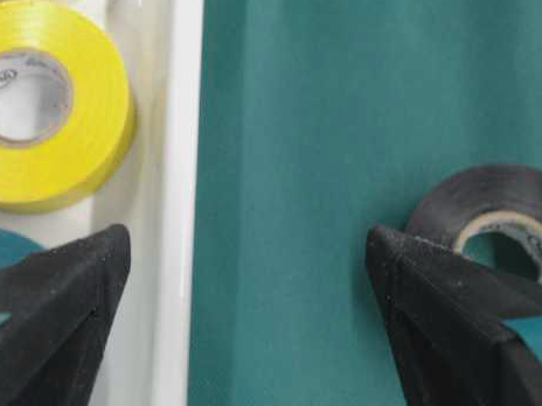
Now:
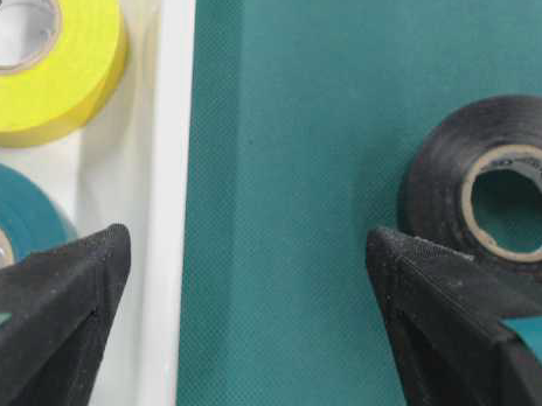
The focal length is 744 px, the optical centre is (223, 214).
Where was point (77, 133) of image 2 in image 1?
[89, 199]
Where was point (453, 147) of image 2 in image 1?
[445, 213]
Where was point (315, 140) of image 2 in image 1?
[315, 205]
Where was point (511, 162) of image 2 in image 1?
[499, 226]
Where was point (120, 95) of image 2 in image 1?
[129, 162]
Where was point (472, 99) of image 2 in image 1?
[462, 165]
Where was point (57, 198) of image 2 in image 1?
hidden
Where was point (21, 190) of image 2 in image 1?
hidden
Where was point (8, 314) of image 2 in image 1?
on the gripper
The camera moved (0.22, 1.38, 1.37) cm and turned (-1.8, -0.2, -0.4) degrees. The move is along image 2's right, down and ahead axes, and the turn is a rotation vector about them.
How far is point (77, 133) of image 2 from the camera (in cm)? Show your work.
Same point in image 1: (89, 199)
Lens distortion: small
Without the rotation = (89, 199) rotated by (1.8, 0.2, 0.4) degrees = (92, 175)
Disparity in y = 175 - 133 = 42 px
Pixels from centre = 175 - 214 = -39 px
Depth = (focal length · move down - pixels from centre · move ahead) / disparity = (744 · 1.38 - (-39) · 1.37) / 42 = (1026.72 - (-53.43)) / 42 = 1080.15 / 42 = 25.7 cm
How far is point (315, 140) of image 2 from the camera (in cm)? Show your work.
Same point in image 1: (315, 205)
Lens distortion: small
Without the rotation = (315, 205) rotated by (1.8, 0.2, 0.4) degrees = (318, 182)
Disparity in y = 182 - 140 = 42 px
Pixels from centre = 182 - 214 = -32 px
Depth = (focal length · move down - pixels from centre · move ahead) / disparity = (744 · 1.38 - (-32) · 1.37) / 42 = (1026.72 - (-43.84)) / 42 = 1070.56 / 42 = 25.5 cm
